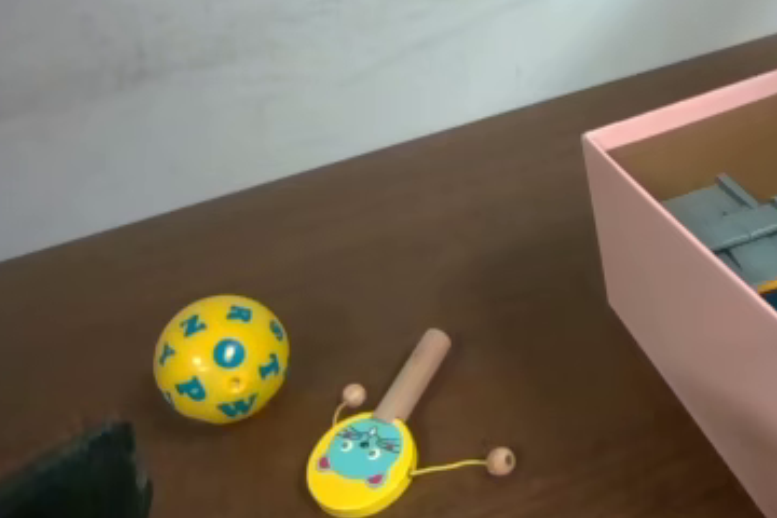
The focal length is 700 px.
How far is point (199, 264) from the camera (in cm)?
51.9
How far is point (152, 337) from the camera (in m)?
0.449
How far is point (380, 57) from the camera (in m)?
0.589
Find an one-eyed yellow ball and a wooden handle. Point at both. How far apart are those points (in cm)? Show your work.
One-eyed yellow ball: at (225, 342), depth ≈ 33.1 cm
Wooden handle: at (417, 374), depth ≈ 34.6 cm
Difference in the image plane ≈ 9.2 cm
Depth difference = 34.6 − 33.1 = 1.5 cm
Straight-line distance = √(difference in the image plane² + depth difference²) = √(9.2² + 1.5²) = 9.3 cm
